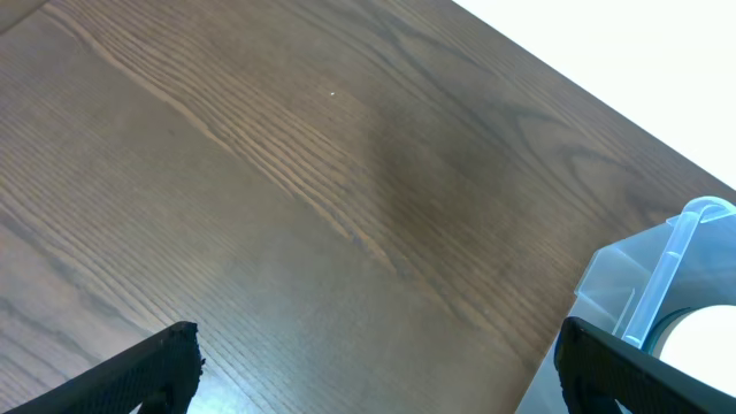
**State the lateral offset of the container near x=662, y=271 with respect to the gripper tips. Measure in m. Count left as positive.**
-0.229

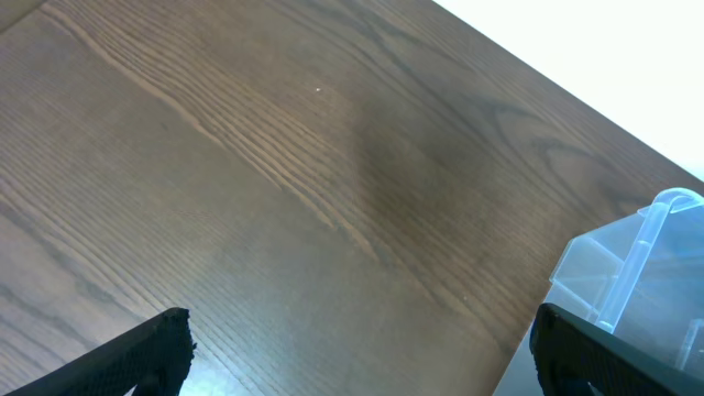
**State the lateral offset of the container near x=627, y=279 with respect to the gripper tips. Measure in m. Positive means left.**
-0.219

